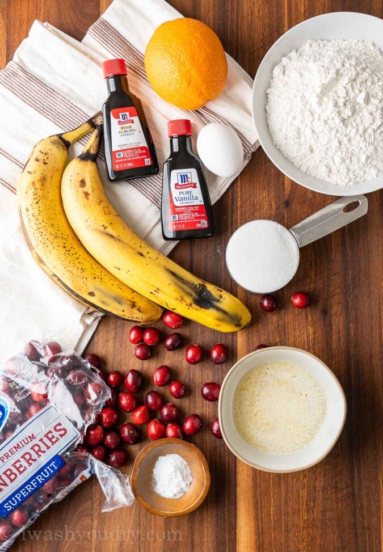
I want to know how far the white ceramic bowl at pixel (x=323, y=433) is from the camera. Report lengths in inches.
~26.9 inches
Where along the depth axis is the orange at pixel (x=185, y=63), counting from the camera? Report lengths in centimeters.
~66.7 centimeters
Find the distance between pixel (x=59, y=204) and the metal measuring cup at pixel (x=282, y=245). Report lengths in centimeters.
~23.0 centimeters
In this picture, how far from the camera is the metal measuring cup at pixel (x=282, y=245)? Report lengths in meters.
~0.704 meters
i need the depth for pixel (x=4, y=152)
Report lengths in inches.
~28.7 inches
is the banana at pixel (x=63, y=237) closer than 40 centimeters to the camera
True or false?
false
